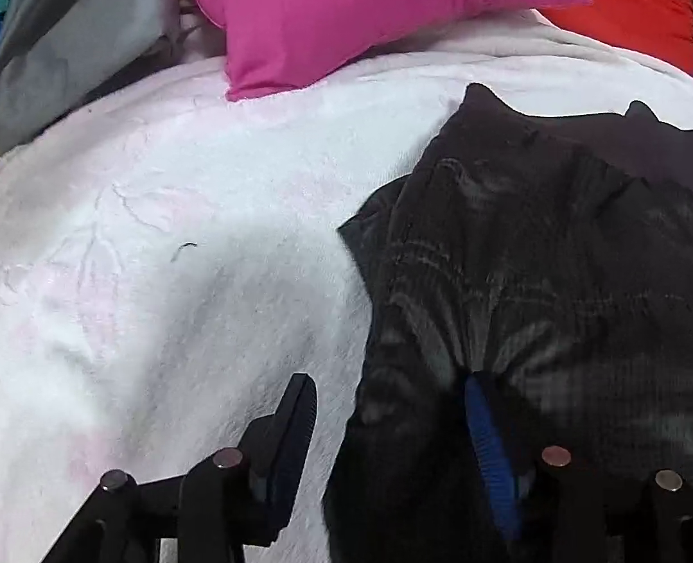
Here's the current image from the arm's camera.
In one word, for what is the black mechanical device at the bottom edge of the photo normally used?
Gripping
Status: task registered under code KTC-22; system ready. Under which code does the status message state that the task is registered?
The task is registered under code KTC-22.
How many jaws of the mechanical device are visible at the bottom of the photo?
Two jaws are visible.
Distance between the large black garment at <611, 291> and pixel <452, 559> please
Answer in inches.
4.0 inches
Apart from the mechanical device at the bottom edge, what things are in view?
A black garment, a white blanket with faint pink patterning, a magenta cushion, a grey fabric item and a red-orange fabric item are in view.
